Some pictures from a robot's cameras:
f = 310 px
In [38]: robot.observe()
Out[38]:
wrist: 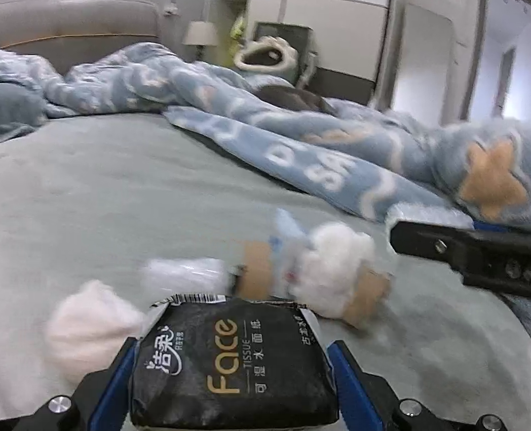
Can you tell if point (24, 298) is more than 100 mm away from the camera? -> yes
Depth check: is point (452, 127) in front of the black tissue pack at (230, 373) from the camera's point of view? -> no
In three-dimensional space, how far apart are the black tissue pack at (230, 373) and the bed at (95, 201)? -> I'd say 336 mm.
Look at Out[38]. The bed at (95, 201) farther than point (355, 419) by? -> The gap is 275 mm.
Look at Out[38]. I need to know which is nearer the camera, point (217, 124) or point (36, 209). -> Point (36, 209) is in front.
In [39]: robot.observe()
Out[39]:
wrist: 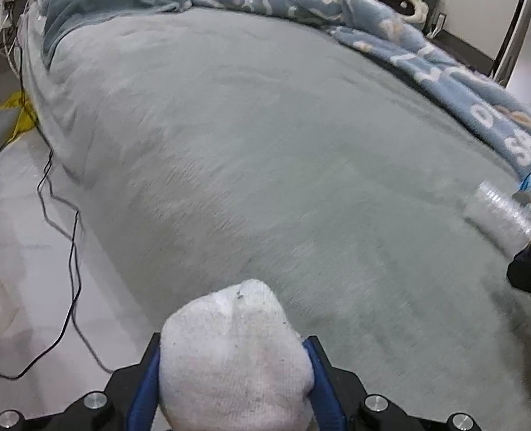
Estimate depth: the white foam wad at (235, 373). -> Around 94 mm.
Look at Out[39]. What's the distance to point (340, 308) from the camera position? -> Around 169 mm.
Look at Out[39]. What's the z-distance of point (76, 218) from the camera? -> Around 664 mm.
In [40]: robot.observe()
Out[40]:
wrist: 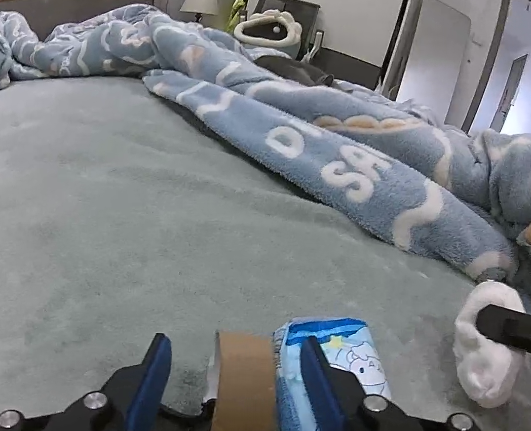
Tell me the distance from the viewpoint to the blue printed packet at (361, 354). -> Looks like 143 mm.
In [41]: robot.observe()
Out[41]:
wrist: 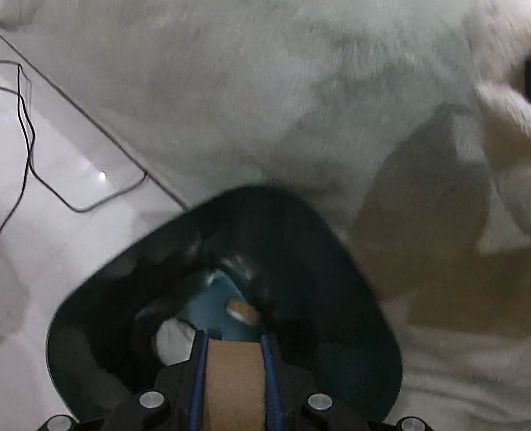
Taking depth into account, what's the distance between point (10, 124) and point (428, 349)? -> Best guess: 722 mm.
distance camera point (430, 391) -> It's about 225 mm away.
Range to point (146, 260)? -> About 202 mm from the camera.
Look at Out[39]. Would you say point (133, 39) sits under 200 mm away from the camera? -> no
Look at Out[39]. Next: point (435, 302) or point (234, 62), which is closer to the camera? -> Point (435, 302) is in front.
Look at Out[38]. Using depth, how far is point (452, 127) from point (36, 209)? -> Looks like 563 mm.
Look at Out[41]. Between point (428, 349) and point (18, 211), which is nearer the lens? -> Should be point (428, 349).
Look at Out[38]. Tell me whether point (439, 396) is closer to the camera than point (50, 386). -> no
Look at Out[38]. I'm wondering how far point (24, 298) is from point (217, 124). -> Somewhere around 457 mm.
